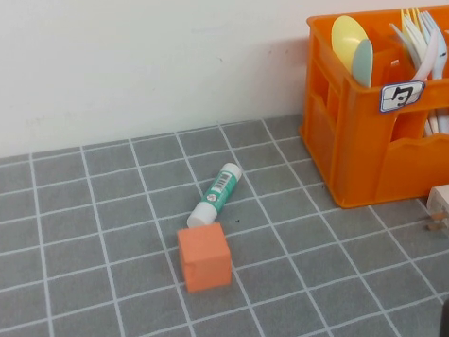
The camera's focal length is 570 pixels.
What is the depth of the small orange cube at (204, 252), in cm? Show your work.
True size ≈ 5.0 cm
Opposite edges: (199, 226), (211, 286)
Size in pixels = √((211 − 199)² + (286 − 226)²) = 61 px
Distance from the camera = focal length × true size / size in pixels = 570 × 5.0 / 61 = 46.7 cm
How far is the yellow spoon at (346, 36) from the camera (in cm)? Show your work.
True size ≈ 3.5 cm
Opposite edges: (337, 56), (355, 20)
Size in pixels = √((355 − 337)² + (56 − 20)²) = 40 px
Distance from the camera = focal length × true size / size in pixels = 570 × 3.5 / 40 = 49.9 cm
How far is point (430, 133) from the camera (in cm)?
52.2
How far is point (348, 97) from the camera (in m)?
0.482
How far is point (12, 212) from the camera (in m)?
0.530
